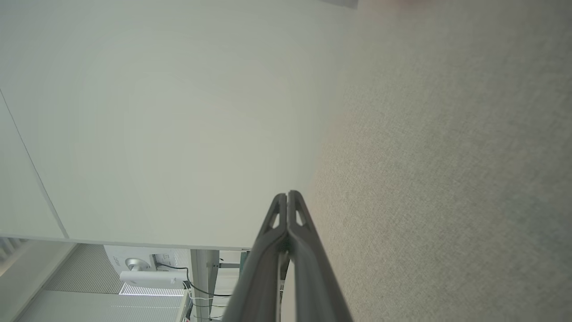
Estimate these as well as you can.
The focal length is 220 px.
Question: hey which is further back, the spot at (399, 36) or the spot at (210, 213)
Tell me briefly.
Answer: Probably the spot at (210, 213).

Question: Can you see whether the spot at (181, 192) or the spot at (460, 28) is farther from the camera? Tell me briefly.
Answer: The spot at (181, 192).

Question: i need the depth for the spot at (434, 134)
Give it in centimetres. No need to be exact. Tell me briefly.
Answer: Depth: 16 cm.

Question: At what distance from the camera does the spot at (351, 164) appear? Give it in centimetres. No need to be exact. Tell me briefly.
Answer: It's 28 cm away.

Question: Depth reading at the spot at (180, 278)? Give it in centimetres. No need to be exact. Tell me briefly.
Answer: About 119 cm from the camera.

